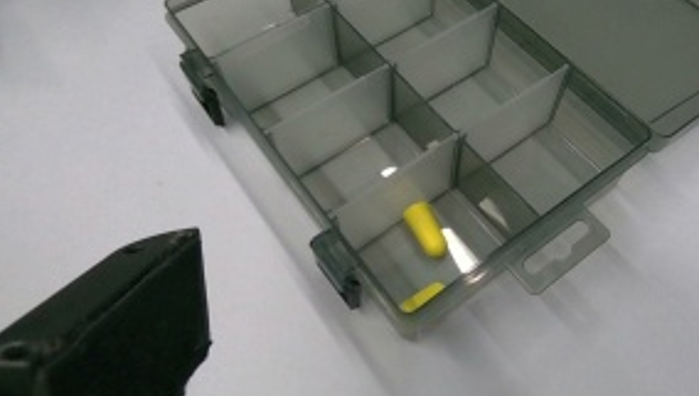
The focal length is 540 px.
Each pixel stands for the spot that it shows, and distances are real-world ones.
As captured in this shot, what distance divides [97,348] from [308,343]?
16.3 centimetres

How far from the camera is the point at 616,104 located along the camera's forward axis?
215mm

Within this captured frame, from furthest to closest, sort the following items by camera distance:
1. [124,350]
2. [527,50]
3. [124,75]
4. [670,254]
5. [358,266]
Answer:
[124,75] → [527,50] → [670,254] → [358,266] → [124,350]

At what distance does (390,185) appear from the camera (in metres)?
0.211

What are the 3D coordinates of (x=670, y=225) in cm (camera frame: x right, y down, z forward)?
(14.6, 1.2, 22.8)

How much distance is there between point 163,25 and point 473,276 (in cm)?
23.9

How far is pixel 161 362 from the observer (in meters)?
0.077

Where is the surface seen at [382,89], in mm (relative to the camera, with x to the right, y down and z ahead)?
(16, -49, 245)

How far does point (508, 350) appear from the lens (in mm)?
210

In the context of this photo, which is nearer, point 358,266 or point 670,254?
point 358,266

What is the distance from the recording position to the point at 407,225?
0.240 metres

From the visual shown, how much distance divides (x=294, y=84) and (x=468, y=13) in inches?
4.04

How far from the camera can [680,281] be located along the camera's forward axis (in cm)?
21.4

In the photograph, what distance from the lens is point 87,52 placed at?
31.7 cm

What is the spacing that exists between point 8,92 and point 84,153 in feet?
0.217

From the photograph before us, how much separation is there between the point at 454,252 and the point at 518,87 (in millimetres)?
100

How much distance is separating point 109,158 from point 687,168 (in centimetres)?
28.3

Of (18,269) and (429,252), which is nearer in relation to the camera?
(429,252)

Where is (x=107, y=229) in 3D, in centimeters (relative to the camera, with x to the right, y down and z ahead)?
(-11.0, 1.5, 25.9)

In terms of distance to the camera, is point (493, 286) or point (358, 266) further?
point (493, 286)

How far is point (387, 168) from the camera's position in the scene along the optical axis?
257 mm

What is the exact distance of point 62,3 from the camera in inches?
13.41

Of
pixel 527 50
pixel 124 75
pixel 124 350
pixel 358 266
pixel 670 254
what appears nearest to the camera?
pixel 124 350
